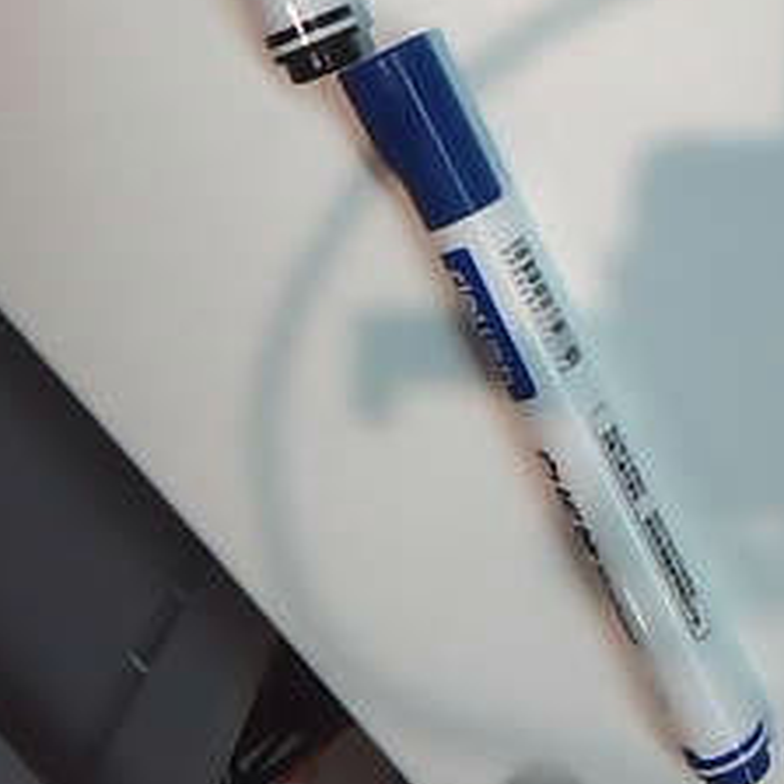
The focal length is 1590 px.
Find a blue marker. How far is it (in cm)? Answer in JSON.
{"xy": [407, 92], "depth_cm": 26.2}
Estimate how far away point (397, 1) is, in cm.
27.3
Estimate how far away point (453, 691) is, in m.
0.298
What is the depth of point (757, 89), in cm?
27.0
